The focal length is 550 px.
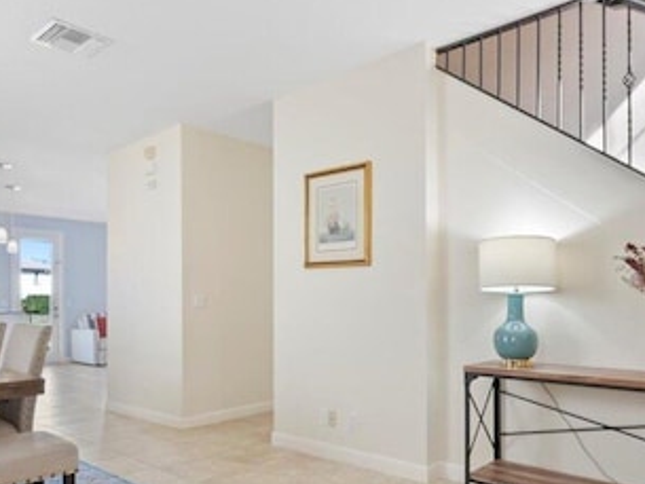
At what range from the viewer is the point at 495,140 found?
3.28 metres

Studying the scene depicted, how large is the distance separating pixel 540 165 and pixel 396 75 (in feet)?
3.60

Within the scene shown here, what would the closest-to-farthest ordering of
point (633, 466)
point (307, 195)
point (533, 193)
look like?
point (633, 466)
point (533, 193)
point (307, 195)

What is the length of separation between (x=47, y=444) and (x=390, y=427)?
2.00 metres

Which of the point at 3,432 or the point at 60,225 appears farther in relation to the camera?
the point at 60,225

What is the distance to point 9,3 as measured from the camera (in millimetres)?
2942

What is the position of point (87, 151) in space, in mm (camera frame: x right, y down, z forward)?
(-2423, -898, 5798)

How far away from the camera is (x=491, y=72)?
4080 mm

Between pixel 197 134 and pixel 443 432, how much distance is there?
10.7ft

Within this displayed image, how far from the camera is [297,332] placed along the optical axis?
4035 millimetres

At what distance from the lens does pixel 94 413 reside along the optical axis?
5308mm

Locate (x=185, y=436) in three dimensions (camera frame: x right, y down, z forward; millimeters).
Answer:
(-1114, 1590, 4310)

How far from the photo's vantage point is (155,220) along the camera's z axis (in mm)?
5059

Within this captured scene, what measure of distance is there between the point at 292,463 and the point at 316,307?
1.09 metres

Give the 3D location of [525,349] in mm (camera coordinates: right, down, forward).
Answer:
(1020, 558, 2765)

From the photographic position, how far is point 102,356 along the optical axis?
9260 mm

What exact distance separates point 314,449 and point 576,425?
5.80 ft

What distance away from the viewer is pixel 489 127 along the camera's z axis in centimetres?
332

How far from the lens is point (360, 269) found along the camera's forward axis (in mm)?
3677

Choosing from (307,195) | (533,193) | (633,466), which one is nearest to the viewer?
(633,466)

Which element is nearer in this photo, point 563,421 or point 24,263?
point 563,421

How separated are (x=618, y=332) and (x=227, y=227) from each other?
339 centimetres

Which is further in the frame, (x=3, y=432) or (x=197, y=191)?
(x=197, y=191)
